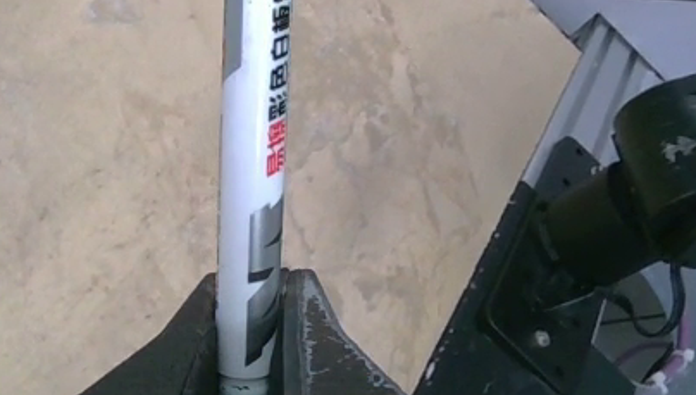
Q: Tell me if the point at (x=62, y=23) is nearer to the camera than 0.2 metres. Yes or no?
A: No.
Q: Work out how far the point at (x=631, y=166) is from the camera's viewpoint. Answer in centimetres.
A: Approx. 41.1 centimetres.
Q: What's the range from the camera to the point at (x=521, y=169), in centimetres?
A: Approx. 51.5 centimetres.
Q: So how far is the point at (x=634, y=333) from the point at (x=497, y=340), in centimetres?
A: Approx. 12.2 centimetres.
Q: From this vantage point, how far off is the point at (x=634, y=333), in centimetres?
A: Approx. 48.6 centimetres.
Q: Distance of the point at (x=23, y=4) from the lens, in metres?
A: Approx. 0.348 metres.
